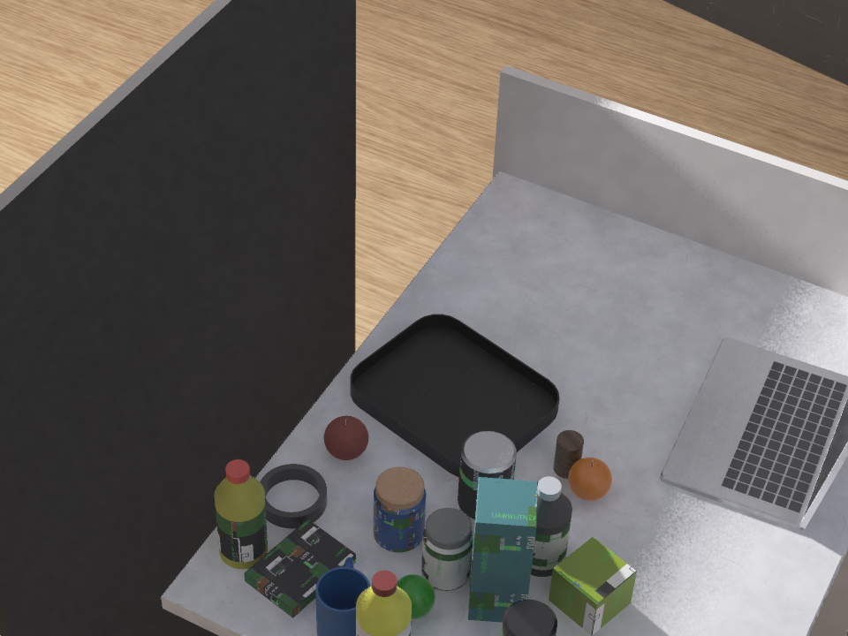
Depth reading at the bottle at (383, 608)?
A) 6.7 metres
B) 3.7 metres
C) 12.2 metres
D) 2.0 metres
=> D
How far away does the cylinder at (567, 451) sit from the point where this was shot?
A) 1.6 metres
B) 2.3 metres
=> B
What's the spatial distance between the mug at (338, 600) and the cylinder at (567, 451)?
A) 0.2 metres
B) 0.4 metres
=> B
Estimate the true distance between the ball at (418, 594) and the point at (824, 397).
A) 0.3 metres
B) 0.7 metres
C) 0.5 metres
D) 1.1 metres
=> B
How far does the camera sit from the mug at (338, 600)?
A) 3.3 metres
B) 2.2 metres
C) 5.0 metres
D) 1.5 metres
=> B
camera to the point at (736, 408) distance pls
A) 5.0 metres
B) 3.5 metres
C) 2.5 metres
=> C
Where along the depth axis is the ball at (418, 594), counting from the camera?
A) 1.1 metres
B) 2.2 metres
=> B
